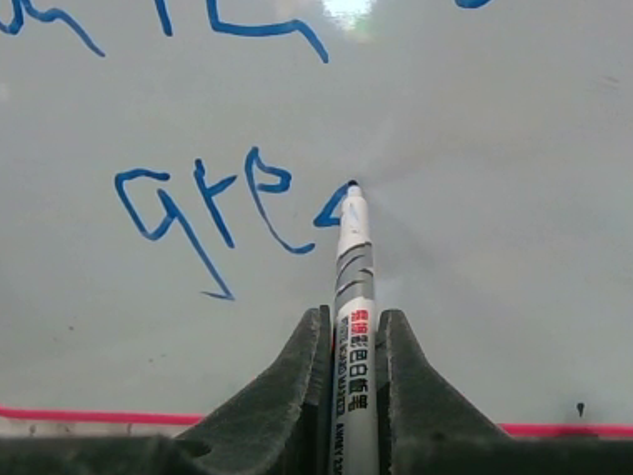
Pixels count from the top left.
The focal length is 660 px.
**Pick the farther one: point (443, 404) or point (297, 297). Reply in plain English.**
Of point (443, 404) and point (297, 297), the more distant from the viewpoint is point (297, 297).

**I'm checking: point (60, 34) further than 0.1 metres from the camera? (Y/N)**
Y

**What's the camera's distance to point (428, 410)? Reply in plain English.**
The depth of point (428, 410) is 0.089 metres.

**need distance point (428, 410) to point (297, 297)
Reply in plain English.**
The Euclidean distance from point (428, 410) to point (297, 297) measures 0.149 metres.

